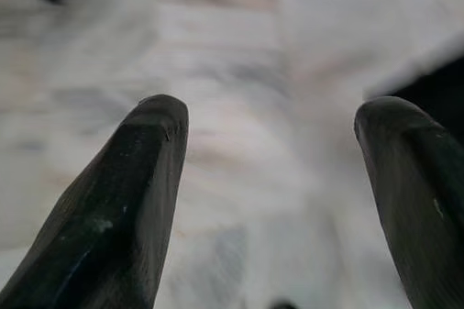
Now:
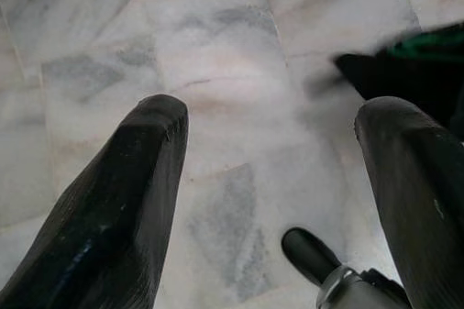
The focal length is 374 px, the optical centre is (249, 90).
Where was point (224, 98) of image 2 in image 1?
[227, 153]
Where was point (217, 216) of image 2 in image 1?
[202, 277]
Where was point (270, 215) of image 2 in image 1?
[256, 284]
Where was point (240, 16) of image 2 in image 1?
[256, 74]
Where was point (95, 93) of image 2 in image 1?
[101, 127]
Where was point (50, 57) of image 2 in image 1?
[64, 85]
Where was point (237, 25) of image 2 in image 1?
[252, 83]
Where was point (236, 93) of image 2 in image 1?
[240, 150]
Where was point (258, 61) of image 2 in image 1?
[266, 122]
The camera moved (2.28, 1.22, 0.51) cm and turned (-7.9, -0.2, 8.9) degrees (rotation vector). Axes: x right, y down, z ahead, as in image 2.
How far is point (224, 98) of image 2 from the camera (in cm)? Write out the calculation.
Same point in image 1: (227, 153)
Lens distortion: small
Without the rotation = (227, 153) rotated by (7.9, 0.2, -8.9) degrees = (235, 104)
Disparity in x = 235 - 224 = 11 px
Pixels from centre = 235 - 249 = -14 px
Depth = (focal length * move right - pixels from centre * move ahead) / disparity = (374 * 2.28 - (-14) * 0.51) / 11 = (852.72 - (-7.14)) / 11 = 859.86 / 11 = 78.2 cm
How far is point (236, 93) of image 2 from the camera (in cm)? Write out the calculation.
Same point in image 1: (240, 150)
Lens distortion: small
Without the rotation = (240, 150) rotated by (7.9, 0.2, -8.9) degrees = (247, 99)
Disparity in x = 247 - 236 = 11 px
Pixels from centre = 247 - 249 = -2 px
Depth = (focal length * move right - pixels from centre * move ahead) / disparity = (374 * 2.28 - (-2) * 0.51) / 11 = (852.72 - (-1.02)) / 11 = 853.74 / 11 = 77.6 cm
